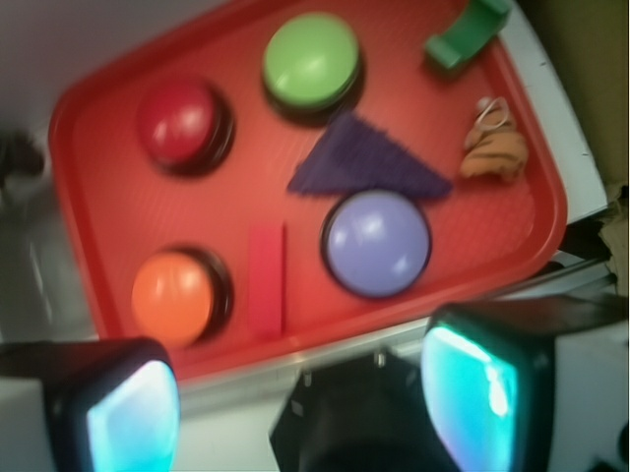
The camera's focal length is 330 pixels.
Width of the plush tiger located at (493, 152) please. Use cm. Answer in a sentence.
The width across the plush tiger located at (493, 152) works out to 4.0 centimetres.
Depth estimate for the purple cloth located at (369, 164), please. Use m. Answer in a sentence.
Measured from the camera, the purple cloth located at (369, 164) is 0.250 metres away.
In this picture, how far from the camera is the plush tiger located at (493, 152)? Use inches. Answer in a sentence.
The z-distance from the camera to the plush tiger located at (493, 152) is 8.4 inches.
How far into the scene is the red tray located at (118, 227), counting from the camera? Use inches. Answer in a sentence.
Relative to the camera, the red tray located at (118, 227) sits at a depth of 11.9 inches.
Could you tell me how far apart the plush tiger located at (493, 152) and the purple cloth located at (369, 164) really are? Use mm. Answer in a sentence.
distance from the plush tiger located at (493, 152) to the purple cloth located at (369, 164) is roughly 86 millimetres
